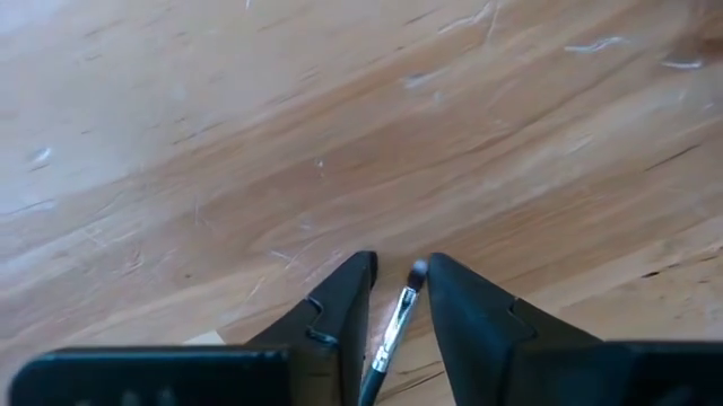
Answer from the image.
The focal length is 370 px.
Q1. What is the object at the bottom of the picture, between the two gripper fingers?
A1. a small paintbrush

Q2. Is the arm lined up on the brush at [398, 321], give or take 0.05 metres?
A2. yes

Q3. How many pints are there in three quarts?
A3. six pints

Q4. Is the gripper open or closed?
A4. The gripper is open.

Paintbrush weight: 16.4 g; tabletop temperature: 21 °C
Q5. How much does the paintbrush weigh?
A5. The paintbrush weighs 16.4 g.

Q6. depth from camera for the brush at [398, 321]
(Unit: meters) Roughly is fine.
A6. 0.12 metres

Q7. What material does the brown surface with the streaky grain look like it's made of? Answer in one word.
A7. Wood

